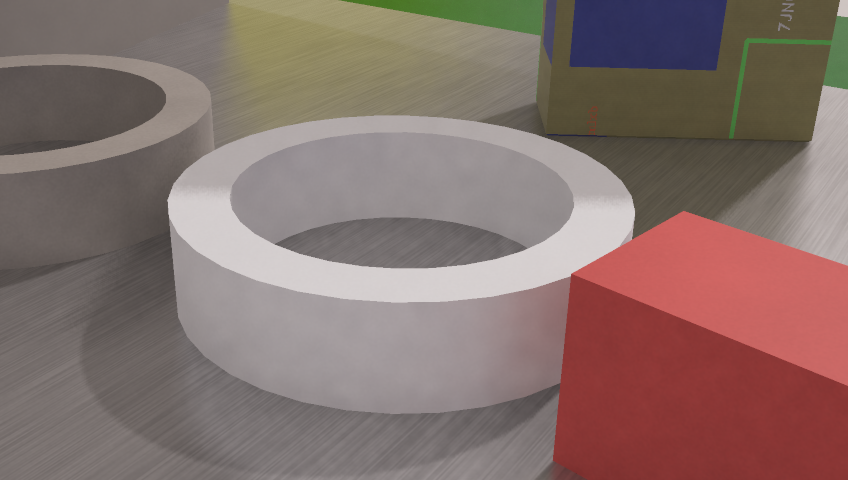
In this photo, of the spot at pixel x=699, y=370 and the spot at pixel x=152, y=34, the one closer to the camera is the spot at pixel x=699, y=370.
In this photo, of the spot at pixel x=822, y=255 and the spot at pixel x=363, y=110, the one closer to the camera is the spot at pixel x=822, y=255.
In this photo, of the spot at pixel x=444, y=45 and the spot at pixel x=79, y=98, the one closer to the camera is the spot at pixel x=79, y=98.
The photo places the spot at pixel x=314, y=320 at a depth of 18.6 cm.
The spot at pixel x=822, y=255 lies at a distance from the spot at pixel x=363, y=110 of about 16.1 cm.
